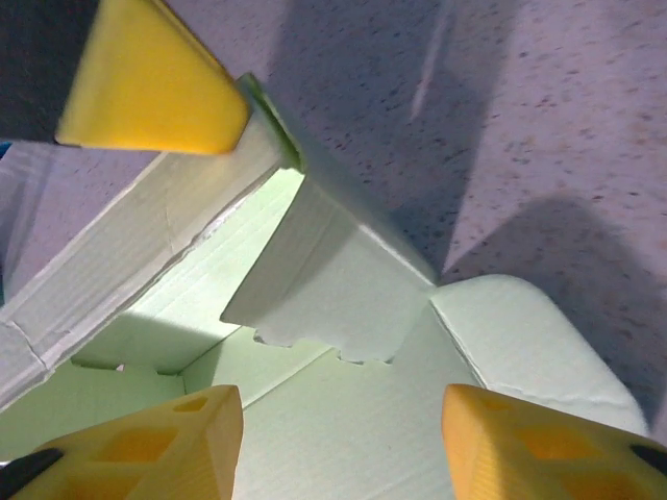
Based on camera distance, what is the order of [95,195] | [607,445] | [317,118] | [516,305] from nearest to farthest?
[607,445], [516,305], [317,118], [95,195]

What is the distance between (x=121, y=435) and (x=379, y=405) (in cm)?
11.5

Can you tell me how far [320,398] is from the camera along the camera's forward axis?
181 millimetres

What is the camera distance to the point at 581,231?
14.7cm

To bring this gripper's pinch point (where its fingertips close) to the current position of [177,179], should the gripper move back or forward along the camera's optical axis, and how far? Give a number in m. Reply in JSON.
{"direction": "forward", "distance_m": 0.020}

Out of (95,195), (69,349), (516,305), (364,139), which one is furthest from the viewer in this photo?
(95,195)

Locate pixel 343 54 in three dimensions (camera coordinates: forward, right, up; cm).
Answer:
(24.3, 0.5, 12.0)

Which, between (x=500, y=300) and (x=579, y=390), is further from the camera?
(x=500, y=300)

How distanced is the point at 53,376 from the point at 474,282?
0.571ft

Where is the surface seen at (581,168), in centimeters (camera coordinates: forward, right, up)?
(15.3, 9.3, 3.3)

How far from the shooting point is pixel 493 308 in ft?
0.508

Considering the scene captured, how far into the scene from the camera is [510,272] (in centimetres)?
15.6

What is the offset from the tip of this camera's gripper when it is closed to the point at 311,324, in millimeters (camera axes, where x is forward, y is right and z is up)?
(27, -8, 14)

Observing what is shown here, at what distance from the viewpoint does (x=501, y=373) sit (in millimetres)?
146

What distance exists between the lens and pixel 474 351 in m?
0.154

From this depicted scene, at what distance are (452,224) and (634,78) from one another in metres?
0.086

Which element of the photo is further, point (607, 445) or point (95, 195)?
point (95, 195)

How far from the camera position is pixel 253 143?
101 mm

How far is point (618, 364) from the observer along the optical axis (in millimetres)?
130

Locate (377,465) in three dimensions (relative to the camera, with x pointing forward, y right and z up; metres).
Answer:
(0.159, 0.017, -0.083)

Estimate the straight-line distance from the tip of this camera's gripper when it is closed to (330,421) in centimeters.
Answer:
9.0

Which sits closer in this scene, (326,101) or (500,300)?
(500,300)

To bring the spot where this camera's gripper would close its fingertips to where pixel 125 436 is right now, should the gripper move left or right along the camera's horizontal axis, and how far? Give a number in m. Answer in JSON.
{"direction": "left", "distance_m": 0.038}

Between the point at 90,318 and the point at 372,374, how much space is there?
0.107 meters

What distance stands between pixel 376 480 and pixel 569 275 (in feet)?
0.348

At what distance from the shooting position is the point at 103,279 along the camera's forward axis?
0.119 metres

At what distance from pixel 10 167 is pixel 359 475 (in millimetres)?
569
